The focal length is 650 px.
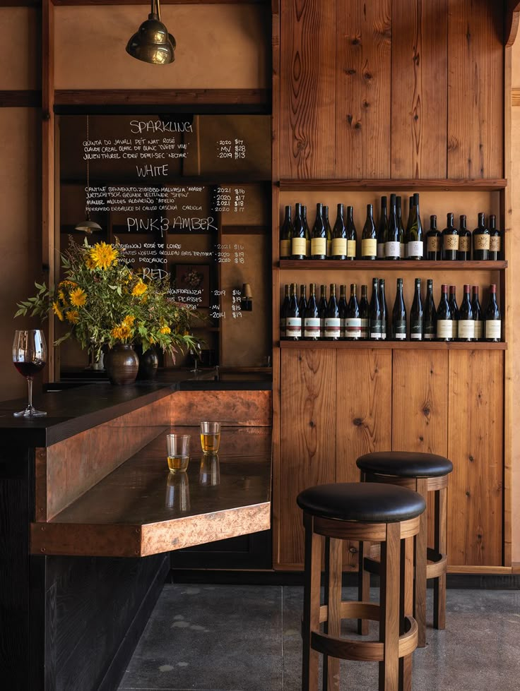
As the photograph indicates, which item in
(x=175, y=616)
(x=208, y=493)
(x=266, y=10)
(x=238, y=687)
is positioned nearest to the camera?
(x=208, y=493)

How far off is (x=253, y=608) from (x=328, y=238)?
1946 millimetres

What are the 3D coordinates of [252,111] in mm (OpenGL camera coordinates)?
(-40, 1271, -3506)

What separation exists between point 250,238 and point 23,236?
1.26 meters

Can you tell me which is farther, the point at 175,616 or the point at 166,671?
the point at 175,616

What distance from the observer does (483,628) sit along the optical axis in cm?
292

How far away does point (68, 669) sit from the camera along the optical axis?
1654mm

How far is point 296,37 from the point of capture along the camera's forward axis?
11.3ft

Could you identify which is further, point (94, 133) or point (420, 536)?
point (94, 133)

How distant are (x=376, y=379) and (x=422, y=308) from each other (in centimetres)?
47

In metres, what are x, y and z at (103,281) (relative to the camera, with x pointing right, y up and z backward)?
(-0.62, 0.25, -2.55)

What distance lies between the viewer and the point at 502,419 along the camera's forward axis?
3.42 m

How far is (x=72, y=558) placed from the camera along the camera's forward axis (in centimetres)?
167

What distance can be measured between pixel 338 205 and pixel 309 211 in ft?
0.54

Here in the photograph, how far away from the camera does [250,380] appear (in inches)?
138

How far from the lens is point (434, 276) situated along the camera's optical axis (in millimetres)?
3518

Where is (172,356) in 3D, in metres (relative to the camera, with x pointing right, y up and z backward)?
(-0.49, -0.06, -3.56)

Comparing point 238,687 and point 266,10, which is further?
point 266,10

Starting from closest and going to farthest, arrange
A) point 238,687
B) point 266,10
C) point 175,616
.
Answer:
point 238,687 < point 175,616 < point 266,10

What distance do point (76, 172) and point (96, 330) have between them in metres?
1.44

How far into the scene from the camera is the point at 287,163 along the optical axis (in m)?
3.47

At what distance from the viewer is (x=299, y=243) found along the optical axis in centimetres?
339

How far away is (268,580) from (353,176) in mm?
2206
